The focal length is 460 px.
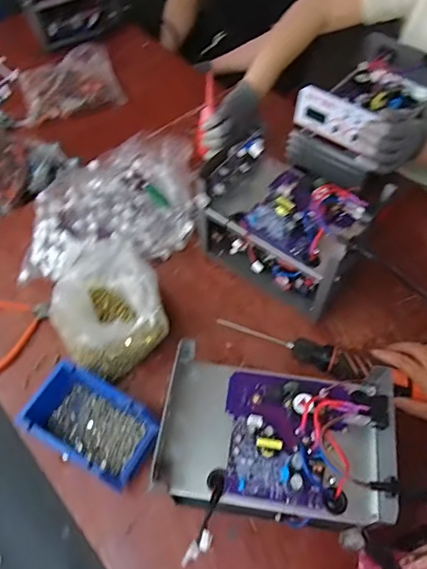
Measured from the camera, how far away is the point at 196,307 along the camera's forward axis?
0.738 meters

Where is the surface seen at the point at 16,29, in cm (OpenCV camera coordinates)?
(-50.0, -64.6, 115.6)

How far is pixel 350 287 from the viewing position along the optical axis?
76.7cm

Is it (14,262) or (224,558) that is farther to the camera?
(14,262)

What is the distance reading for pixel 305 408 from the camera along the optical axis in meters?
0.480

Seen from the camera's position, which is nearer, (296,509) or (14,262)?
(296,509)

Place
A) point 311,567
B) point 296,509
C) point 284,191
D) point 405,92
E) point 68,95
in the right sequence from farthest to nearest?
point 68,95, point 405,92, point 284,191, point 311,567, point 296,509

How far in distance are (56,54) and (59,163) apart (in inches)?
17.07

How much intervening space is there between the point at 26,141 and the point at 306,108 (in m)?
0.617

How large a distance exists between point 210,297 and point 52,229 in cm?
28.5

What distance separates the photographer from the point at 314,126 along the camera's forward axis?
28.86 inches

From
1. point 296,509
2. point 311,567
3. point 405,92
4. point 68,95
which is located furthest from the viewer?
point 68,95

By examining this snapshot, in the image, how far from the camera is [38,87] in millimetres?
1148

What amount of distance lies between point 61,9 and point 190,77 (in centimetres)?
37.6

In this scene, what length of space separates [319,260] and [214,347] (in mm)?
211

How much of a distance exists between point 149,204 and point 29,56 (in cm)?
71.0

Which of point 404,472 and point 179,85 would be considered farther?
point 179,85

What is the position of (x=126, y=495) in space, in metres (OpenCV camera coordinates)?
(-0.111, 0.271, 0.585)

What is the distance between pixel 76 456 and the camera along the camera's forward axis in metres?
0.571

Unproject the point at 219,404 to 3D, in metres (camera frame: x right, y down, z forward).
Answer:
(0.007, 0.138, 0.525)

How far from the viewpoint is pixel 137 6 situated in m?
1.897

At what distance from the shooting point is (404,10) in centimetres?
85.6

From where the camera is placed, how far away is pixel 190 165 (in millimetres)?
856
